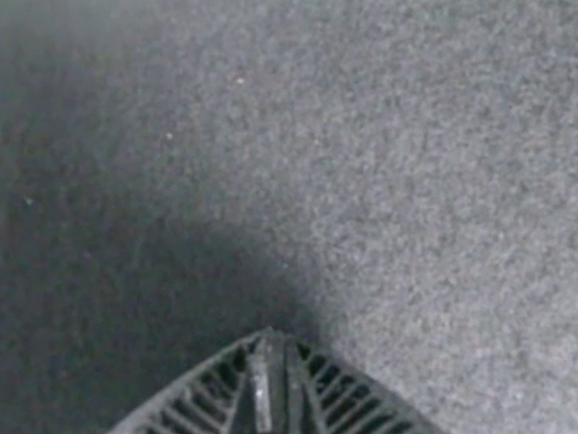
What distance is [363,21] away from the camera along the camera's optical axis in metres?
0.134

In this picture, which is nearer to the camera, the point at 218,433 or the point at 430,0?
the point at 218,433

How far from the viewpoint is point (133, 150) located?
5.17 inches

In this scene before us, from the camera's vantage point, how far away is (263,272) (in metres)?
0.129

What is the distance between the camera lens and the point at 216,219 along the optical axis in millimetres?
130

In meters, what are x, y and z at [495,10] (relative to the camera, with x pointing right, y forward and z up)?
(0.043, 0.134, 0.043)

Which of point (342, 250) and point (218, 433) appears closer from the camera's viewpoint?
point (218, 433)

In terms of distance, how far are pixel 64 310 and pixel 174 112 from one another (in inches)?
1.76

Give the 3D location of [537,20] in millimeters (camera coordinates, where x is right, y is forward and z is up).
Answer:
(52, 134, 41)

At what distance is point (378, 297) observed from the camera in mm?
128

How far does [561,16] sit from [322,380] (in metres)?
0.090

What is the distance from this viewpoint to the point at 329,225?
13.0cm

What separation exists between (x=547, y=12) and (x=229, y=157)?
0.238 ft

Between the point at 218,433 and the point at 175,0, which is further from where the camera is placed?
the point at 175,0

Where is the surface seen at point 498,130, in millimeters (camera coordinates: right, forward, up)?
(43, 132, 18)

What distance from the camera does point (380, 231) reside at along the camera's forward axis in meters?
0.130

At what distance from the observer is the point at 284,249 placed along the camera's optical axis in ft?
0.425

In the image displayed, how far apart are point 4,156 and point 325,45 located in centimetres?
6.8

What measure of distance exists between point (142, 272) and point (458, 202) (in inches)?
2.57

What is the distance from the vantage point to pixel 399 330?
12.8 centimetres

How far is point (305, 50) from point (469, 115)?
0.036m
